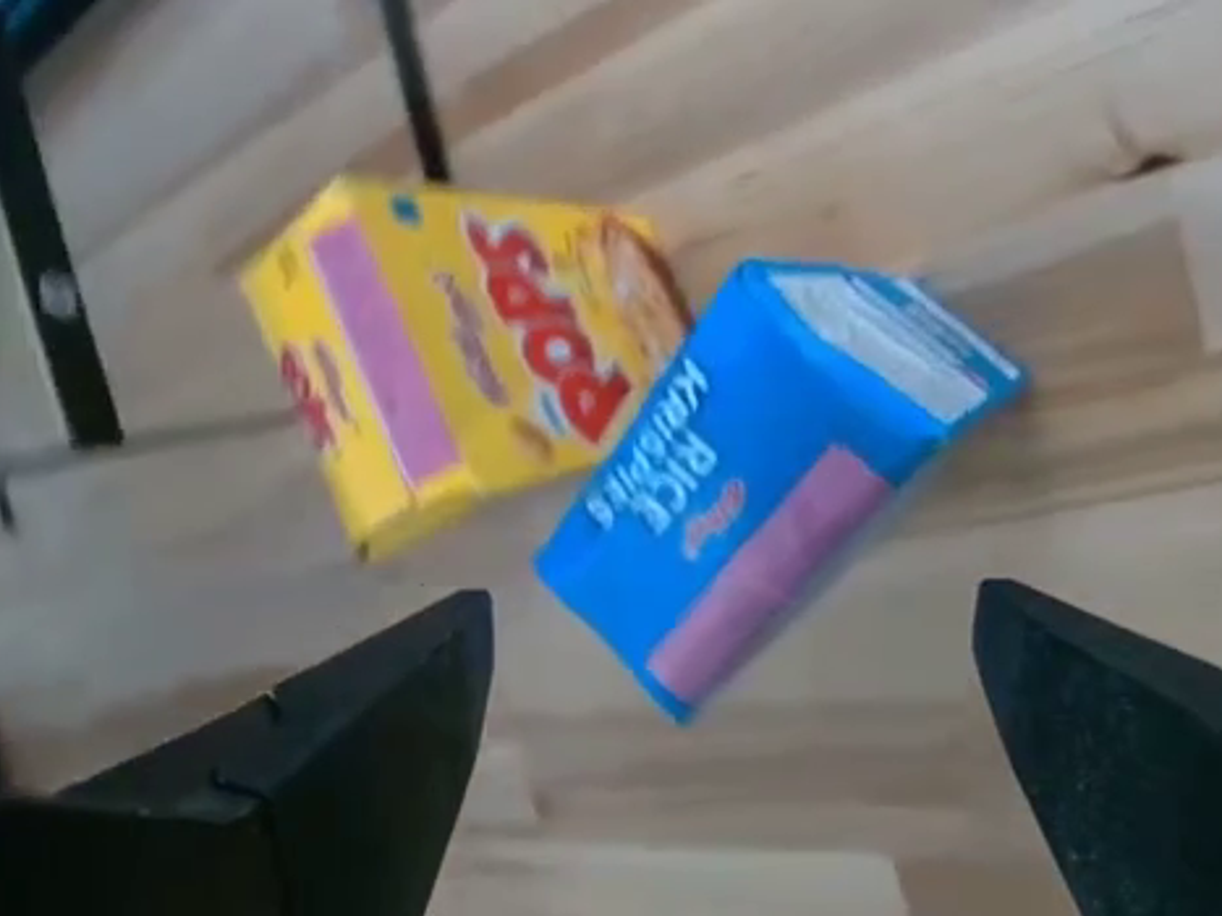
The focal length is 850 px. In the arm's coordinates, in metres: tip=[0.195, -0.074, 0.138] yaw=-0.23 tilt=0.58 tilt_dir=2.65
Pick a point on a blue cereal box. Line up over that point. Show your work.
Blue cereal box: pixel (828, 380)
Going straight down, the gripper lands at: (812, 558)
Error right in the picture ≈ 0.001 m
Error up in the picture ≈ 0.027 m
Picture right, in the arm's axes = (cos(yaw), sin(yaw)) = (cos(-0.23), sin(-0.23)) = (0.974, -0.228)
Picture up, in the arm's axes = (-sin(yaw), cos(yaw)) = (0.228, 0.974)
Move = error right * picture right + error up * picture up = 0.001 * (0.974, -0.228) + 0.027 * (0.228, 0.974) = (0.007, 0.026) m
Target = tip + move = (0.195, -0.074) + (0.007, 0.026) = (0.202, -0.048) m
Distance to move = sqrt(0.007^2 + 0.026^2) = 0.027 m
Lined up to begin with (within 0.02 m)? 0.027 >= 0.02, so no
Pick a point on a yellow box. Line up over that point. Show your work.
Yellow box: pixel (472, 315)
Going straight down, the gripper lands at: (812, 558)
Error right in the picture ≈ -0.088 m
Error up in the picture ≈ 0.035 m
Picture right, in the arm's axes = (cos(yaw), sin(yaw)) = (cos(-0.23), sin(-0.23)) = (0.974, -0.228)
Picture up, in the arm's axes = (-sin(yaw), cos(yaw)) = (0.228, 0.974)
Move = error right * picture right + error up * picture up = -0.088 * (0.974, -0.228) + 0.035 * (0.228, 0.974) = (-0.078, 0.054) m
Target = tip + move = (0.195, -0.074) + (-0.078, 0.054) = (0.117, -0.020) m
Distance to move = sqrt((-0.078)^2 + 0.054^2) = 0.095 m
Lined up to begin with (within 0.02 m)? 0.095 >= 0.02, so no
